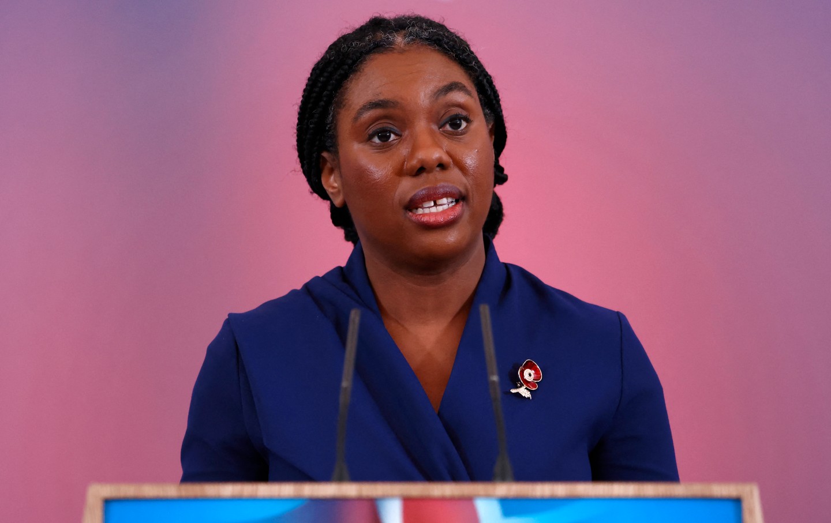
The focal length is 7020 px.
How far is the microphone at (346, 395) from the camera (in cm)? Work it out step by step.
Edge pixels: (352, 309), (340, 482)
True span across the line of sight ≈ 13.1 cm
Apparent span = √((352 - 340)² + (482 - 309)²) = 173 px
Distance from the camera = focal length · true span / apparent span = 7020 · 13.1 / 173 = 531.6 cm
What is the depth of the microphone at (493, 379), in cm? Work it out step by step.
Edge pixels: (488, 306), (502, 482)
True span across the line of sight ≈ 13.3 cm
Apparent span = √((502 - 488)² + (482 - 306)²) = 177 px
Distance from the camera = focal length · true span / apparent span = 7020 · 13.3 / 177 = 527.5 cm
